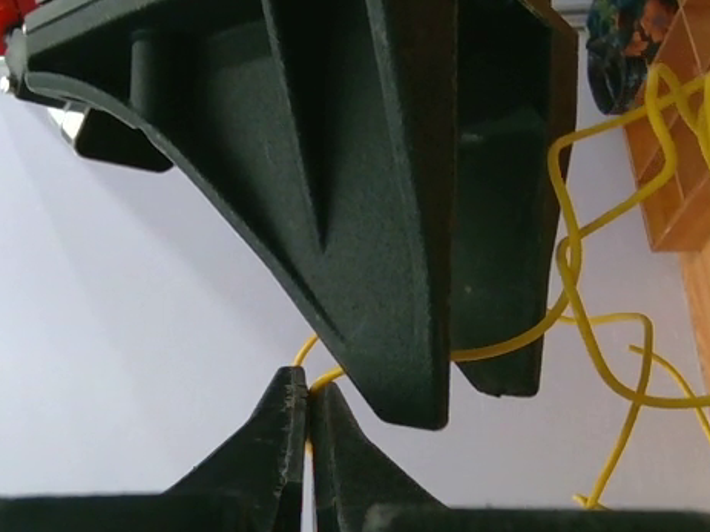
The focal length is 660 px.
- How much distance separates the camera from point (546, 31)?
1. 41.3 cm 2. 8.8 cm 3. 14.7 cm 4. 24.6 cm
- 3
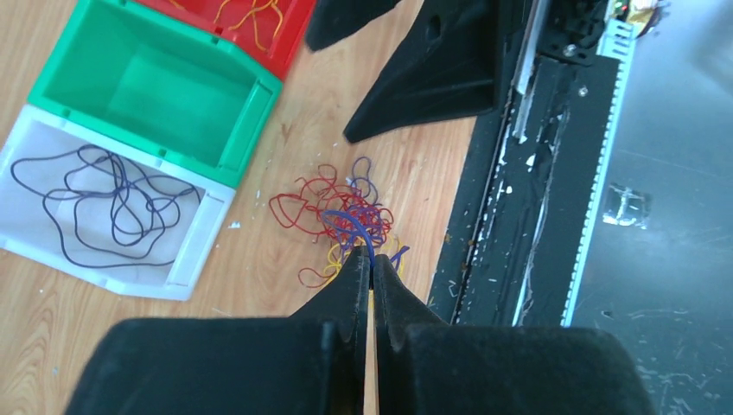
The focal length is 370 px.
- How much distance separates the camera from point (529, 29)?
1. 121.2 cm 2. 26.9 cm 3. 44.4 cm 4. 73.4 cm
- 3
